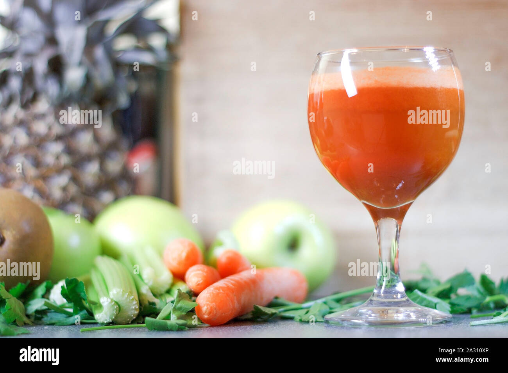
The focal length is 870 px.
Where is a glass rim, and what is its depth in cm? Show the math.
Position in the image: (384, 50)
Endpoints: (317, 54), (452, 50)
Size in the image = √((452 - 317)² + (54 - 50)²) = 135 px
True size ≈ 7.1 cm
Depth = focal length × true size / size in the image = 870 × 7.1 / 135 = 45.8 cm
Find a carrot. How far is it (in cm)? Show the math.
Position in the image: (248, 293)
Endpoints: (195, 308), (304, 277)
Size in the image = √((304 - 195)² + (308 - 277)²) = 113 px
True size ≈ 6.4 cm
Depth = focal length × true size / size in the image = 870 × 6.4 / 113 = 49.3 cm
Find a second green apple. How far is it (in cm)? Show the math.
Position in the image: (286, 239)
Endpoints: (238, 217), (334, 261)
Size in the image = √((334 - 238)² + (261 - 217)²) = 106 px
True size ≈ 7.3 cm
Depth = focal length × true size / size in the image = 870 × 7.3 / 106 = 59.9 cm
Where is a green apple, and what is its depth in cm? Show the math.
Position in the image: (142, 224)
Endpoints: (95, 226), (192, 224)
Size in the image = √((192 - 95)² + (226 - 224)²) = 97 px
True size ≈ 6.8 cm
Depth = focal length × true size / size in the image = 870 × 6.8 / 97 = 61.0 cm
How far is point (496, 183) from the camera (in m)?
0.674
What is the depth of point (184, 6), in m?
0.712
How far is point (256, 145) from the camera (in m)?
0.703
